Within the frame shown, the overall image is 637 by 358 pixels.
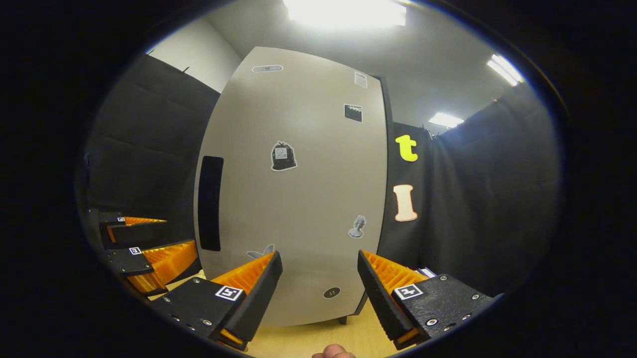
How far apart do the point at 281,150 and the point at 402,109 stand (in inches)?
66.54

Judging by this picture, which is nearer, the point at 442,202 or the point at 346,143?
the point at 346,143

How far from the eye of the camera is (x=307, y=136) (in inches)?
9.80

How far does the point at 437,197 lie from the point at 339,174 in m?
1.02

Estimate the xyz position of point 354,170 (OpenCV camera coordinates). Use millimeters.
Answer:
(64, -25, 282)

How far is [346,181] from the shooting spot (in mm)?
273

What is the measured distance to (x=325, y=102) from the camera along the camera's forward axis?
26.9 cm

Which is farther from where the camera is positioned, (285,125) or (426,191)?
(426,191)

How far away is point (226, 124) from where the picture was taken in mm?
193

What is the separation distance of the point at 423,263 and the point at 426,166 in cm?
83.1

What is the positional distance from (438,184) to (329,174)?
109.9cm

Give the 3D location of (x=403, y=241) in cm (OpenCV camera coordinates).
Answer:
(50.0, 39.5, 79.4)

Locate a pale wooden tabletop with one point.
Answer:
(299, 341)

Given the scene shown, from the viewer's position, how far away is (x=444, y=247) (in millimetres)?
673

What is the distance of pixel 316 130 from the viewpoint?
25.6 cm

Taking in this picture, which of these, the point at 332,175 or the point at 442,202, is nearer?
the point at 332,175

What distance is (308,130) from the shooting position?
0.25 metres

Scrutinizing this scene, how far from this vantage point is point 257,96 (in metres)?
0.21
